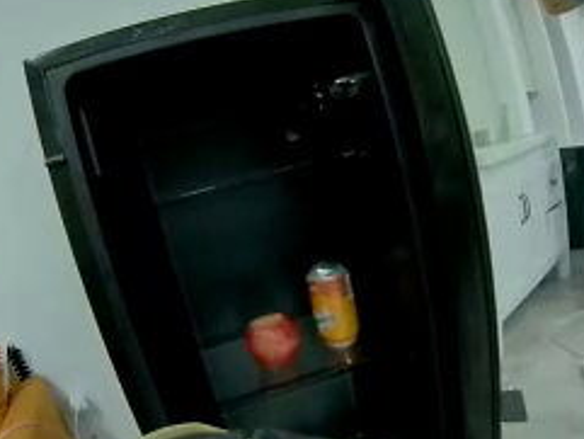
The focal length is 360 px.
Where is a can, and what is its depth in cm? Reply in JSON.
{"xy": [328, 282], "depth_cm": 51.1}
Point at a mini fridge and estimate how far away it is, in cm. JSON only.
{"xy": [231, 149], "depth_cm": 63.4}
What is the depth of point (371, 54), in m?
0.346
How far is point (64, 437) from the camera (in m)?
0.788
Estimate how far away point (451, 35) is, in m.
2.183
